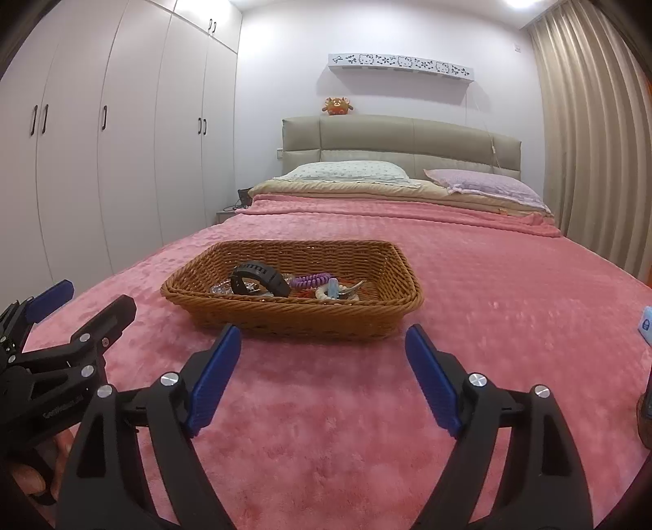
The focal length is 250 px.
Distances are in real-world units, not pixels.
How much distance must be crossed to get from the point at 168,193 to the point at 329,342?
1.49 meters

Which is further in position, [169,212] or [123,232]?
[169,212]

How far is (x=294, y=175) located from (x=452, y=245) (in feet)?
3.05

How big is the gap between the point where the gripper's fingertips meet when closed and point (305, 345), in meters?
0.13

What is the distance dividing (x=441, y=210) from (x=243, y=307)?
109.1cm

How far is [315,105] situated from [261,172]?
28.80 inches

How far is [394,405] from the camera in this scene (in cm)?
17.6

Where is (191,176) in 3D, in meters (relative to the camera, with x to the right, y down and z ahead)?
(-0.908, -0.607, 1.467)

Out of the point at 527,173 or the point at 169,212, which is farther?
the point at 527,173

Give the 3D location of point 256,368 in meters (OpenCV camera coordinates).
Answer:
(-0.064, 0.097, 0.217)

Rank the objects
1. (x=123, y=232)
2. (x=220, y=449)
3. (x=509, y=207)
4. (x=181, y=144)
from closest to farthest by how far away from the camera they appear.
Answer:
(x=220, y=449), (x=123, y=232), (x=509, y=207), (x=181, y=144)

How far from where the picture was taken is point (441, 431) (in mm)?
144

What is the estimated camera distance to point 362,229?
0.76 m

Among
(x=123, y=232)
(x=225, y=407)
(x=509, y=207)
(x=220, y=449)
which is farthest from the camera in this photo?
(x=509, y=207)

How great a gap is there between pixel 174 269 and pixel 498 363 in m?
0.55

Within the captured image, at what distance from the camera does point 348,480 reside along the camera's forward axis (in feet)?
0.38

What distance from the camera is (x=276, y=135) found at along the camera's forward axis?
6.121ft

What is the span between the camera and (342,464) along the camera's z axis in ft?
0.42

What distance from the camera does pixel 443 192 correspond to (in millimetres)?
1115

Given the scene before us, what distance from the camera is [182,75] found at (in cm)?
108.7

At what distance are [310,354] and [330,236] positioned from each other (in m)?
0.46

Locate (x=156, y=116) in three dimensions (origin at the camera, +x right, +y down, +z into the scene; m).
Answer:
(-0.969, -0.854, 1.011)

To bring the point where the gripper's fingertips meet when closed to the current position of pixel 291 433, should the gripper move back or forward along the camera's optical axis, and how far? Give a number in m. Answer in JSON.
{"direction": "forward", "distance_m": 0.024}

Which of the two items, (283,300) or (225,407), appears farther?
(283,300)

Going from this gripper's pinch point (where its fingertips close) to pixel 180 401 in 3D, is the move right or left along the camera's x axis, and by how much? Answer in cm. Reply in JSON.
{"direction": "left", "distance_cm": 4.7}

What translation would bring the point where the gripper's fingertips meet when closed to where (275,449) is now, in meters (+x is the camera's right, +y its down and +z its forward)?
(-0.036, 0.093, 0.010)

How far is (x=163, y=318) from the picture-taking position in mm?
283
